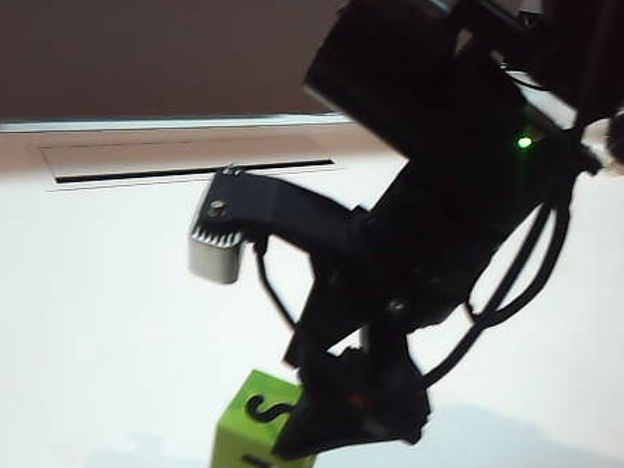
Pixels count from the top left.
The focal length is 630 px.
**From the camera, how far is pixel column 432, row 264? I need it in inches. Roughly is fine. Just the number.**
11

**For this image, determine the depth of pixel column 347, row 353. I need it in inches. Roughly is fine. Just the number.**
11

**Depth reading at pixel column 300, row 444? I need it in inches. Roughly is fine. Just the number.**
13

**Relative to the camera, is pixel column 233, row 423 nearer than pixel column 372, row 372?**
Nope.

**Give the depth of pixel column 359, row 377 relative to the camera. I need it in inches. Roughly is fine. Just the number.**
11

